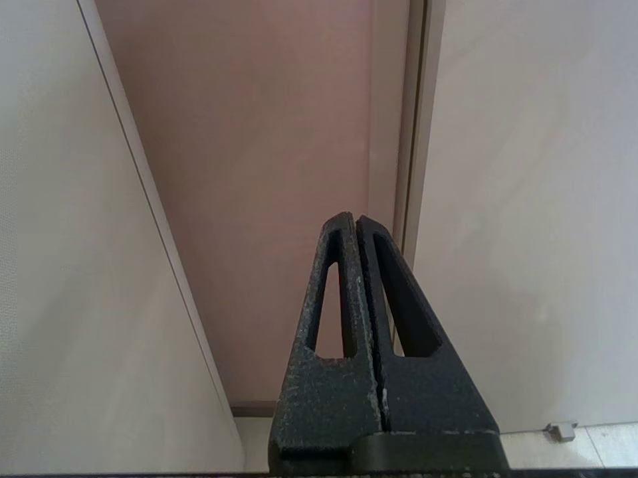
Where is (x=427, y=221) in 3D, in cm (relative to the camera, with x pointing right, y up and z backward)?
(13.0, 2.1, -51.3)

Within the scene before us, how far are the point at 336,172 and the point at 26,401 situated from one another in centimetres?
40.9

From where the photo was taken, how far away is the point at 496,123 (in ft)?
1.438

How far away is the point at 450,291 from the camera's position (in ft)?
1.901

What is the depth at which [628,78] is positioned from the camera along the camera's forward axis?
41.1cm

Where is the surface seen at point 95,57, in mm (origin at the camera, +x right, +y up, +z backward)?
(-169, 138, -326)

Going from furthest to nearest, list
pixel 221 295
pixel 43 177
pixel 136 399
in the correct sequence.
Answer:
pixel 221 295
pixel 136 399
pixel 43 177

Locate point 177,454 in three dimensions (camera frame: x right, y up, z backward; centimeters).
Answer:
(-14.7, -22.5, -44.3)

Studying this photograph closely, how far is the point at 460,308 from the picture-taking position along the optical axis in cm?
60.1

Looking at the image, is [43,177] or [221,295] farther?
[221,295]

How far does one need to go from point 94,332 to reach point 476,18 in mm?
407

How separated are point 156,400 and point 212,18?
38.3cm

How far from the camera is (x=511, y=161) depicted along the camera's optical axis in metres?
0.465

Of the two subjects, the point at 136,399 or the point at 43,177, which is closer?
the point at 43,177

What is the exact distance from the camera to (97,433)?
0.304m

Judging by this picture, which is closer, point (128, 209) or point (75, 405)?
point (75, 405)

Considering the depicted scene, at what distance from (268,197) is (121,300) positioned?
10.76 inches

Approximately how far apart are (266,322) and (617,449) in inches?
27.21

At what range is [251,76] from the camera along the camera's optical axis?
0.481 m

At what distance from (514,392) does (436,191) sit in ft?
1.468

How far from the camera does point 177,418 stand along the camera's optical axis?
17.47 inches

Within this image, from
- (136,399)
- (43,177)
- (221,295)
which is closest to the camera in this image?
(43,177)

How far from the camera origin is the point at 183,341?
466 millimetres
